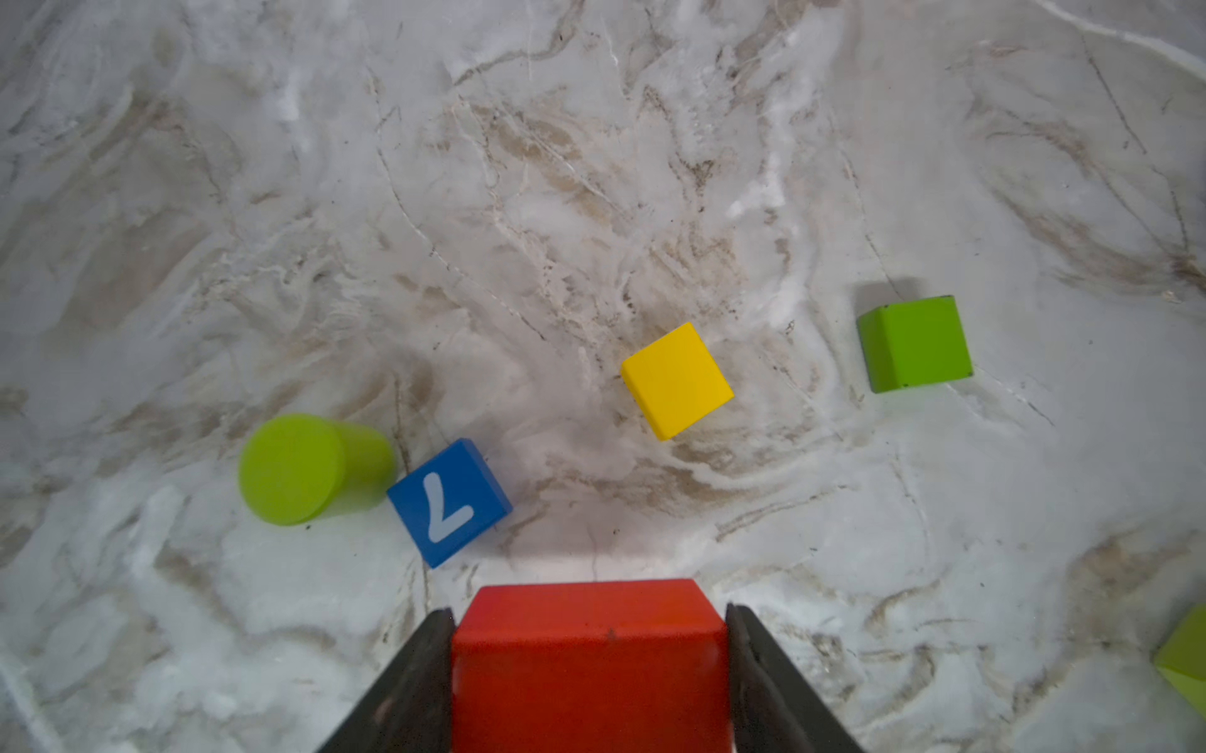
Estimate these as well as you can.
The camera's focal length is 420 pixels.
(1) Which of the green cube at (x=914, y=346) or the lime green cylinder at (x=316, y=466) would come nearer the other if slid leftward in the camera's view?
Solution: The green cube
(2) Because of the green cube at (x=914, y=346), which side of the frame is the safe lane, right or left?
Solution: Left
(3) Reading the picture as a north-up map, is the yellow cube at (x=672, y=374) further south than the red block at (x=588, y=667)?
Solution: No
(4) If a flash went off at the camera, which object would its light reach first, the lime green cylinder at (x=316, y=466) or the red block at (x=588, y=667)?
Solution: The red block
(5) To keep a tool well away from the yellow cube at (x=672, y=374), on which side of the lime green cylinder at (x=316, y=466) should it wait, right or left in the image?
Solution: Left
